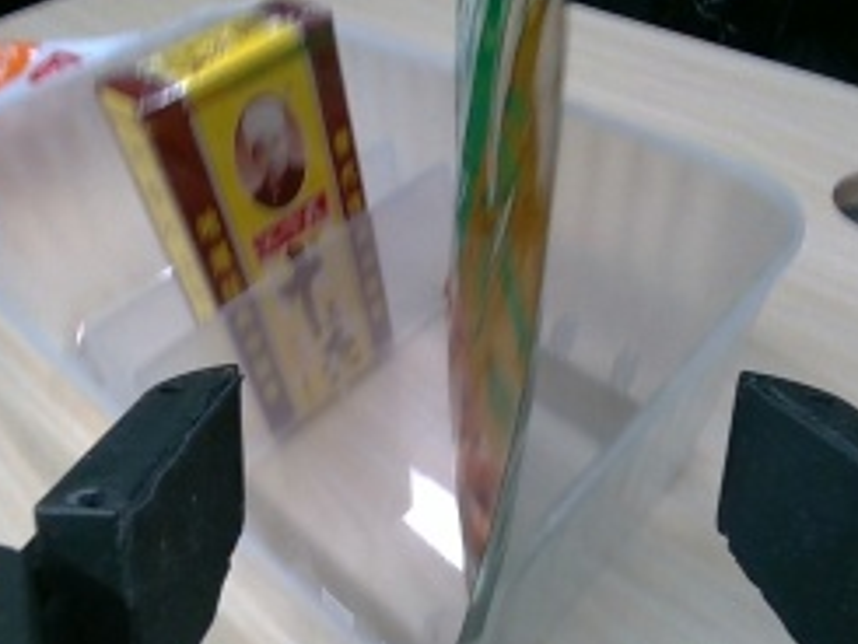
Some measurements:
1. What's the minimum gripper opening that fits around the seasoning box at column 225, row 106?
5.9 centimetres
